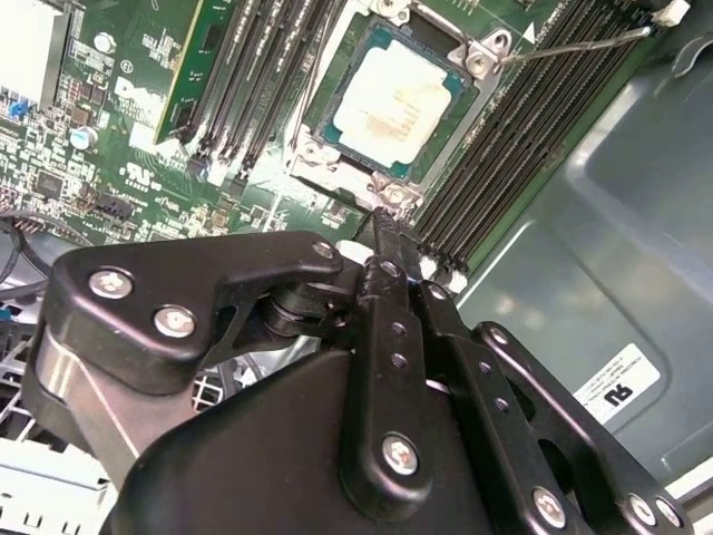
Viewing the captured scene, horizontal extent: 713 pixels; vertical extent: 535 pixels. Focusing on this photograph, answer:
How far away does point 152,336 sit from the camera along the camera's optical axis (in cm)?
6.4

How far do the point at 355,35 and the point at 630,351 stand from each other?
163 millimetres

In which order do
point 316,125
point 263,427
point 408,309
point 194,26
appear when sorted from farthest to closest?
point 316,125 → point 194,26 → point 408,309 → point 263,427

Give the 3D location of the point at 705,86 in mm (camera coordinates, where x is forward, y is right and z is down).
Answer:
(170, 136, -69)

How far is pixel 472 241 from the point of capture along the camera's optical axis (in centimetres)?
23.9

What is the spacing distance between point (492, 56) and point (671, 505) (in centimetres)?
17.3

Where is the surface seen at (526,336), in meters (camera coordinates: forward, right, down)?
(0.199, 0.078, 0.032)

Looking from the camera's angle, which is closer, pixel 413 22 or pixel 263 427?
pixel 263 427

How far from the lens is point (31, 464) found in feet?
0.69

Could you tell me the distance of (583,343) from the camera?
0.17 metres

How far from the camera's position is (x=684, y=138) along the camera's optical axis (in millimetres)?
168

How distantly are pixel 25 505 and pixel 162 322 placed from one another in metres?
0.24

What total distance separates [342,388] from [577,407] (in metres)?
0.06

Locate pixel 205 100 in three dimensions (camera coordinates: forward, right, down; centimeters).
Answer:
(19.6, -6.6, -7.3)

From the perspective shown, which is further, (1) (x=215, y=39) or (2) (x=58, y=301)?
(1) (x=215, y=39)

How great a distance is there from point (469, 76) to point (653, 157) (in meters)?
0.08

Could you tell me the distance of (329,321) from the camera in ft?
0.37

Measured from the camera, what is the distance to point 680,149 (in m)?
0.17

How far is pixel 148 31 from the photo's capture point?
18.5 centimetres

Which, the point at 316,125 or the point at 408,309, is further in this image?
the point at 316,125

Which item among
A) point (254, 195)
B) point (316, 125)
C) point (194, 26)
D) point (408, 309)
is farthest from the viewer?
point (254, 195)

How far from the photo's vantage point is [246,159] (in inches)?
8.31

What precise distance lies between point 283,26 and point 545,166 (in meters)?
0.14
